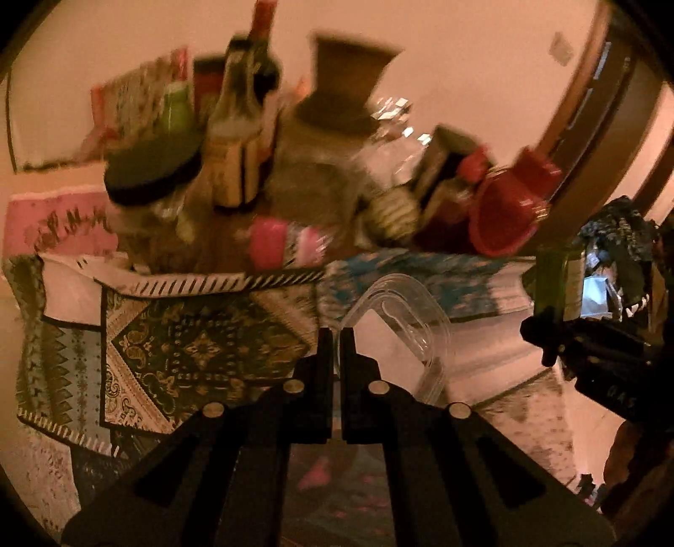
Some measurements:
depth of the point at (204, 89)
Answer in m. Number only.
0.256
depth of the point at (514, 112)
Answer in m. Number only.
0.464
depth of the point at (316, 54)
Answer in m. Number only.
0.166
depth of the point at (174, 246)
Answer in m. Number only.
0.221
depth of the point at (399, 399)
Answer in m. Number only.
0.074
